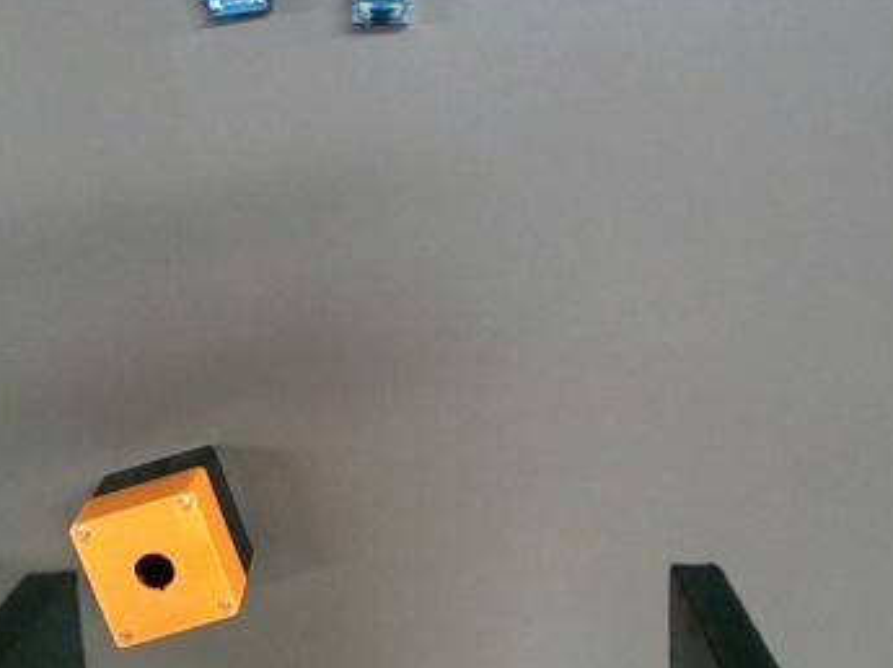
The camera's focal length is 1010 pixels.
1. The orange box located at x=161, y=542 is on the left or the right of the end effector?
Left.
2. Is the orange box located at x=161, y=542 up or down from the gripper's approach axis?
Down.
